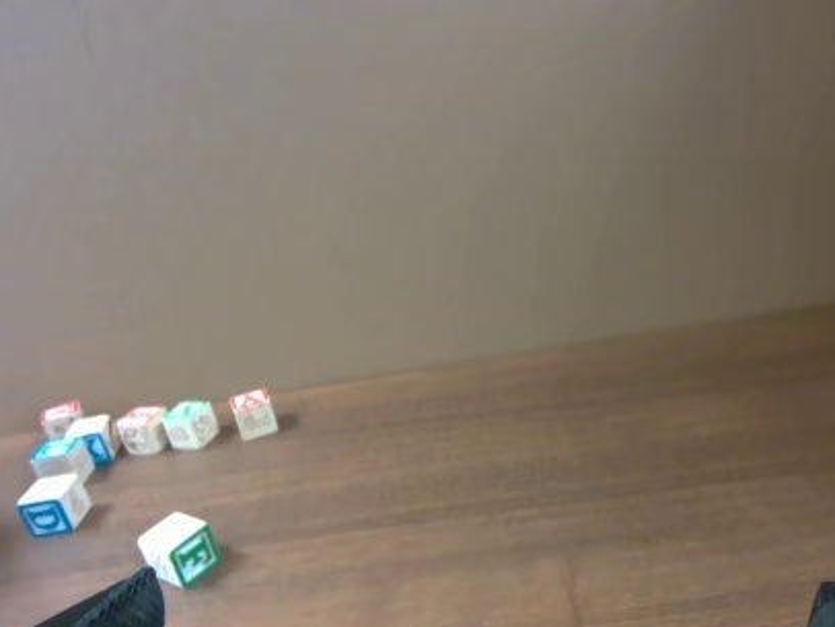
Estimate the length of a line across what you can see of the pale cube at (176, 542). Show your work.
True size: about 4.2 cm
Edges: (161, 523), (203, 578)
Size in pixels = sqrt((203 - 161)^2 + (578 - 523)^2) = 69 px
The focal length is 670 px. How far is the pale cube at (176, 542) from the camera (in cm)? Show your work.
Depth = focal length * true size / size in pixels = 670 * 4.2 / 69 = 40.8 cm
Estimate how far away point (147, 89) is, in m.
0.513
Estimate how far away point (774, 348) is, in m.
0.572
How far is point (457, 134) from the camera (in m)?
0.549
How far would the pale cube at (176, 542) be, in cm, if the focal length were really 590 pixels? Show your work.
Depth = focal length * true size / size in pixels = 590 * 4.2 / 69 = 35.9 cm
